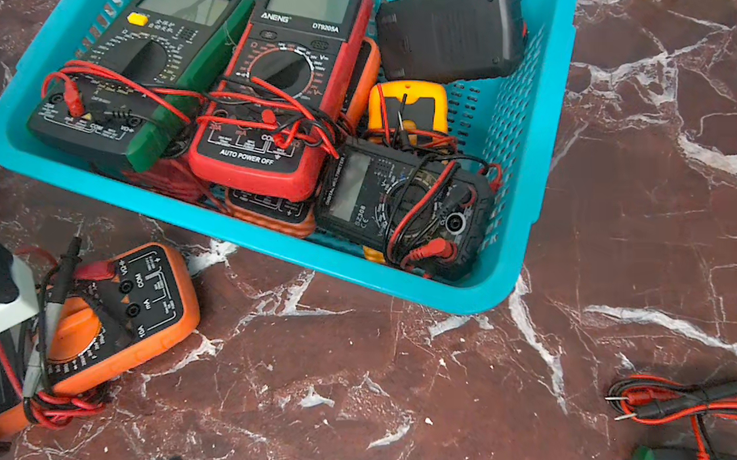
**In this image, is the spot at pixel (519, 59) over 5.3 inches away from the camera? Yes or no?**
Yes.

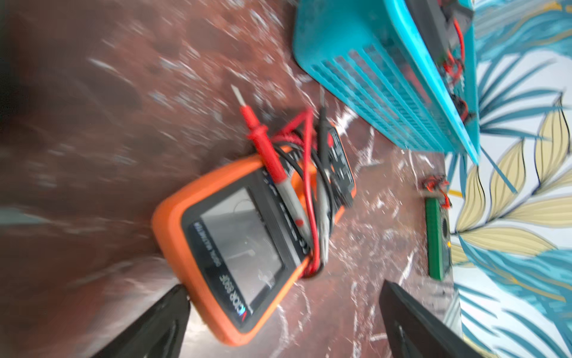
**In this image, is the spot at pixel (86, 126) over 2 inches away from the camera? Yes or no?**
Yes.

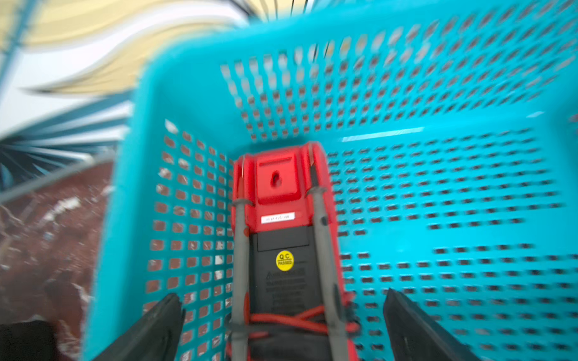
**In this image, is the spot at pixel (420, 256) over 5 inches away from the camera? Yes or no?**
Yes.

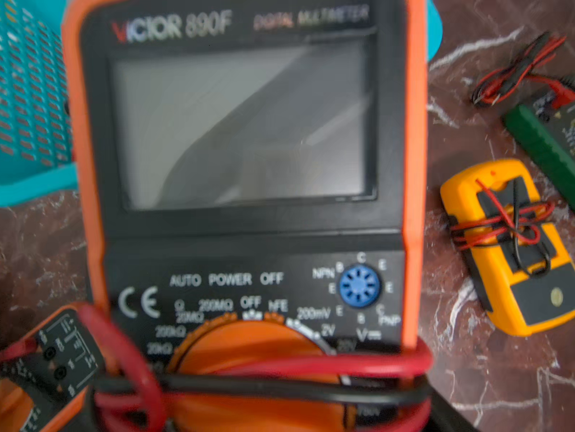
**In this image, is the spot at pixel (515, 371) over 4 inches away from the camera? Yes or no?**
Yes.

